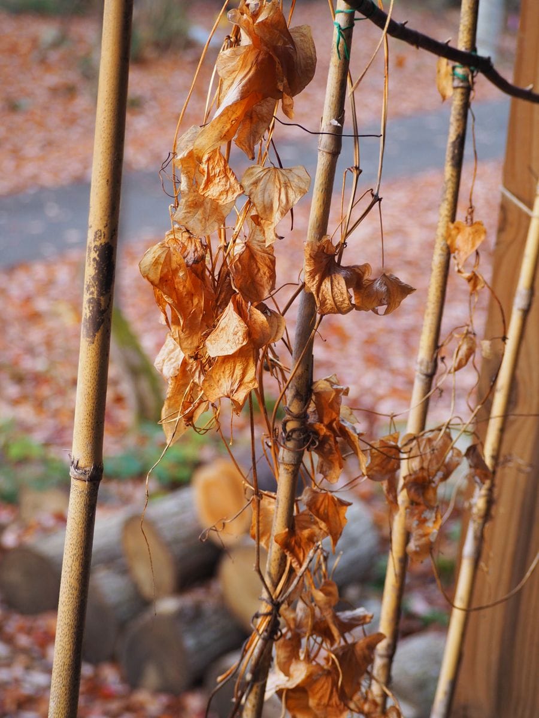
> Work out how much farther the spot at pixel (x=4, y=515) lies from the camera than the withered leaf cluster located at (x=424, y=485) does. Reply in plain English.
It's 1.65 m deeper.
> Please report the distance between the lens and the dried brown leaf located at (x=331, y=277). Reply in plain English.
The dried brown leaf located at (x=331, y=277) sits about 0.65 m away.
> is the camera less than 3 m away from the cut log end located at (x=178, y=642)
yes
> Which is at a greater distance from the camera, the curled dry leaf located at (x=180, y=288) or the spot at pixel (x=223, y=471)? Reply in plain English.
The farther one is the spot at pixel (x=223, y=471).
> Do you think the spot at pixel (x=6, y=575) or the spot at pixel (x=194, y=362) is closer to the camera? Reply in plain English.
The nearer one is the spot at pixel (x=194, y=362).
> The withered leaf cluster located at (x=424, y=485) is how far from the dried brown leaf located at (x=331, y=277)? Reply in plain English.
About 0.28 m.
